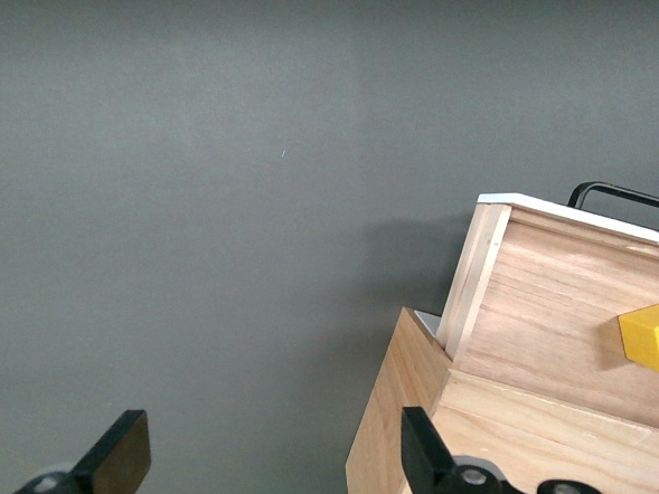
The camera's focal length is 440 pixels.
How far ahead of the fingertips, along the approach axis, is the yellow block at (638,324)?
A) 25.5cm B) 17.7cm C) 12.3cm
A) 25.5cm
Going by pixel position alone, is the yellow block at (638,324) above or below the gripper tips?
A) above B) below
A) above
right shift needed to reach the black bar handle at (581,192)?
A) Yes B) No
A) Yes
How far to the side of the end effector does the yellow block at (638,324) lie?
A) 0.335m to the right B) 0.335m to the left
A) 0.335m to the right
